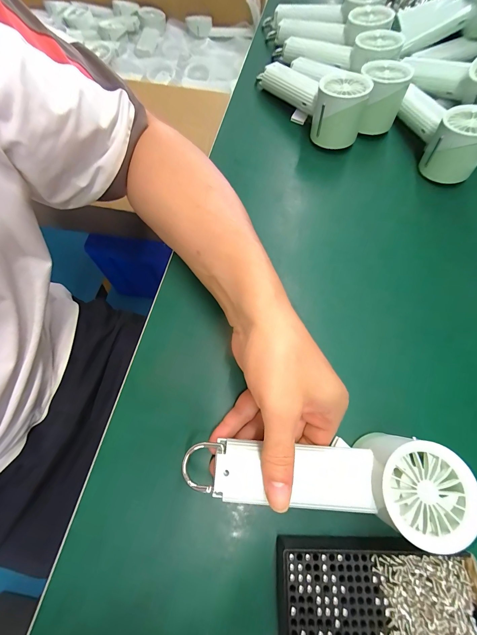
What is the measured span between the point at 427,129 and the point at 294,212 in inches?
7.95

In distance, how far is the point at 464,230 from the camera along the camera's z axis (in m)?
0.343

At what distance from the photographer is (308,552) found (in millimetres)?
196

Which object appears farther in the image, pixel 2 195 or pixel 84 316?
pixel 84 316

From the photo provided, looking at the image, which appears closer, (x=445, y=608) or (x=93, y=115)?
(x=445, y=608)

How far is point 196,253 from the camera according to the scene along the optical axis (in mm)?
233

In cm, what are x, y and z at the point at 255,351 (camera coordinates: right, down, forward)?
(1.2, 2.4, 18.1)

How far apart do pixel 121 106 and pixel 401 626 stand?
465 millimetres

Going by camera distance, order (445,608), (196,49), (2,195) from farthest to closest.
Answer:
(196,49) → (2,195) → (445,608)

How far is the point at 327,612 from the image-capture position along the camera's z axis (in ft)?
0.602

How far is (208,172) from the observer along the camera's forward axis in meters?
0.258

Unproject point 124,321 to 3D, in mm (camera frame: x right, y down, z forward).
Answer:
(-190, 6, 441)

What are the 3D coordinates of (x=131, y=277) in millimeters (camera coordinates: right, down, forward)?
(-369, -138, 909)

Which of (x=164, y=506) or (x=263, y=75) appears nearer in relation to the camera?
(x=164, y=506)

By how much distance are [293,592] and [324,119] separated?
467mm

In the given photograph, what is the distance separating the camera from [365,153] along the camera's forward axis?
1.231 feet

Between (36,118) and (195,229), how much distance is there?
0.137m

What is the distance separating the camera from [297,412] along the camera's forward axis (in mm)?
164

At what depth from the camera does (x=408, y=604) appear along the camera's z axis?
183mm

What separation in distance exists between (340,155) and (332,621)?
1.558 feet

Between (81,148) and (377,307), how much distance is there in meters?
0.414

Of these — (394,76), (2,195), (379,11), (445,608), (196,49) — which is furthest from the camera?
(196,49)

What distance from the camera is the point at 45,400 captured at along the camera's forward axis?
14.04 inches
